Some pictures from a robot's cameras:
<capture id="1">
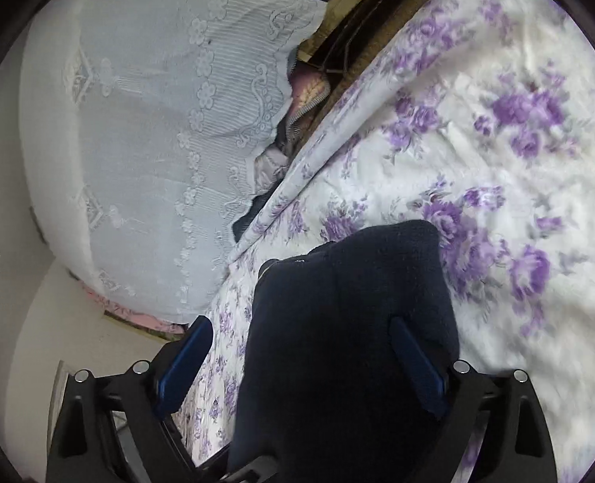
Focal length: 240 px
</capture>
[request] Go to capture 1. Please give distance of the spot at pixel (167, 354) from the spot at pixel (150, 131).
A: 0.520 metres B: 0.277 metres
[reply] A
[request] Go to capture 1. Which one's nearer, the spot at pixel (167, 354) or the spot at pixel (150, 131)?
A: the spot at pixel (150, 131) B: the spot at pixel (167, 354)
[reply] B
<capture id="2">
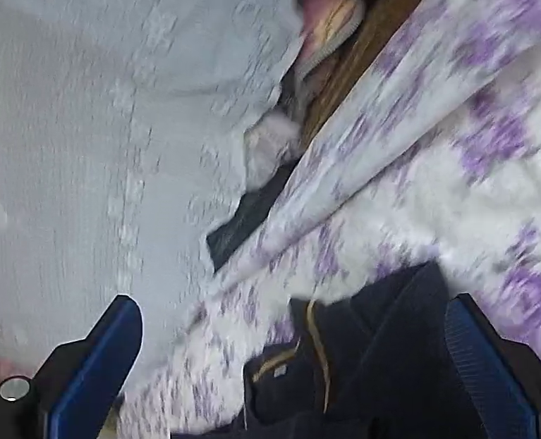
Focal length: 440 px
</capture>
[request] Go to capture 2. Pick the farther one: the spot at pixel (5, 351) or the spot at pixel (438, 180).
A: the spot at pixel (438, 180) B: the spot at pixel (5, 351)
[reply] B
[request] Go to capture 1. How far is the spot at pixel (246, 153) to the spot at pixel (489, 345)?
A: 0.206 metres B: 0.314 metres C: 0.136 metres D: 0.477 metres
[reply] D
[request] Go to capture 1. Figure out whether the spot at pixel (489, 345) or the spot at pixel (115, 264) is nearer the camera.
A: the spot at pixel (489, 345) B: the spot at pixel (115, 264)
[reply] A
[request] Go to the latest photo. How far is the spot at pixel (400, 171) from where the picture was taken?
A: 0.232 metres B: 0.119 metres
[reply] A
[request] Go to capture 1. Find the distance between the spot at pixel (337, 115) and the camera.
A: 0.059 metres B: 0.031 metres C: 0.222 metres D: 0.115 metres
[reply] C
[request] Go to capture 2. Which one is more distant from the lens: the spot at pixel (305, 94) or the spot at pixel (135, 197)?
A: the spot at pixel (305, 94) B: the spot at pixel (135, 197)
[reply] B
